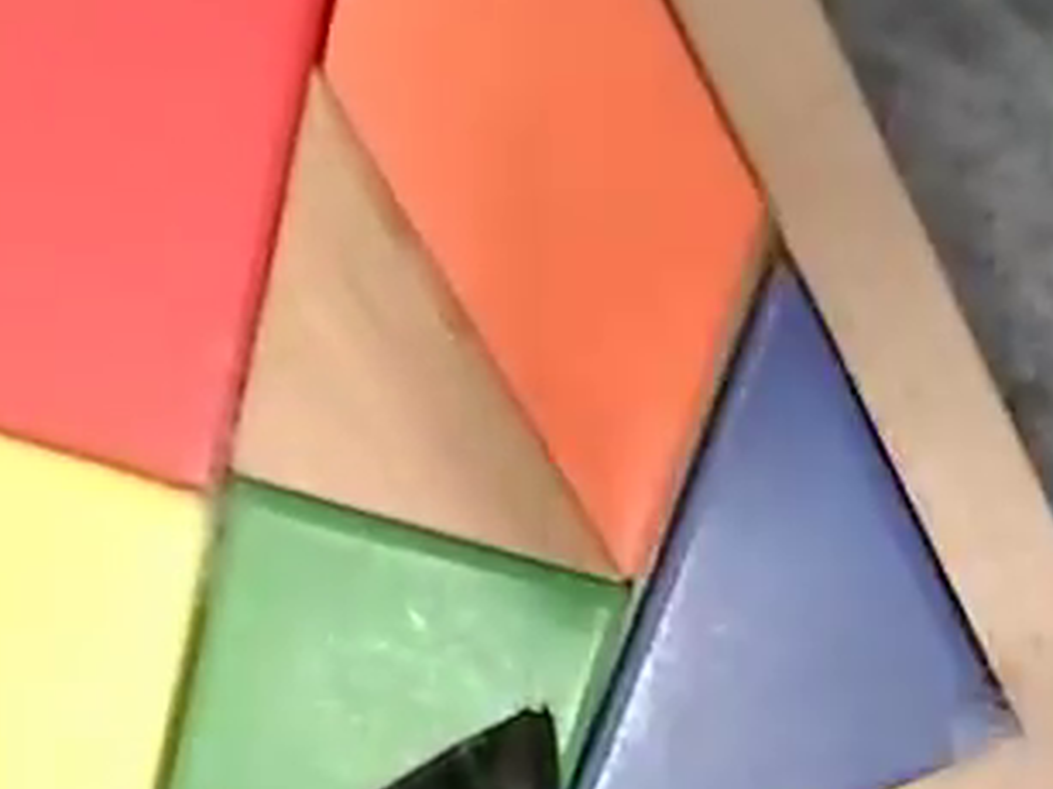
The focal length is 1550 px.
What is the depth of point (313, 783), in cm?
15.4
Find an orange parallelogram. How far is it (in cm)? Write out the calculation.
Pixel: (557, 108)
Opposite edges: (395, 195), (687, 50)
Size in pixels = sqrt((687 - 395)^2 + (195 - 50)^2) = 326 px
Actual size: about 2.6 cm
Depth = focal length * actual size / size in pixels = 1550 * 2.6 / 326 = 12.4 cm
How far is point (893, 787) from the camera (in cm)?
15.1
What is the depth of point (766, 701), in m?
0.148
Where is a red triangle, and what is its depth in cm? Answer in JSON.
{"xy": [8, 108], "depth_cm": 12.7}
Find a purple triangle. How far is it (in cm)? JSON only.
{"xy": [780, 622], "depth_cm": 14.5}
